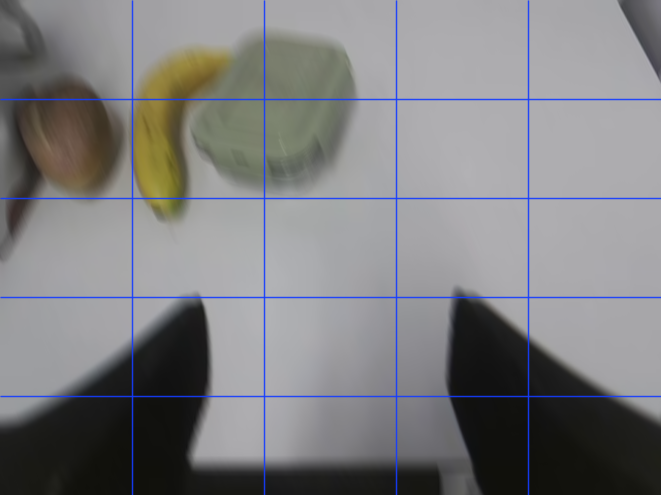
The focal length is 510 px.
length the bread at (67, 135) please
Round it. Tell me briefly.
I'd put the bread at (67, 135) at 9cm.
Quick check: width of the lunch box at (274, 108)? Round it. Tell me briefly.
Maybe 11cm.
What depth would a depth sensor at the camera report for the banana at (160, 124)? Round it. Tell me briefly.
Maybe 43cm.
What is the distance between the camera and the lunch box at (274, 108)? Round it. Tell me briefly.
About 39cm from the camera.
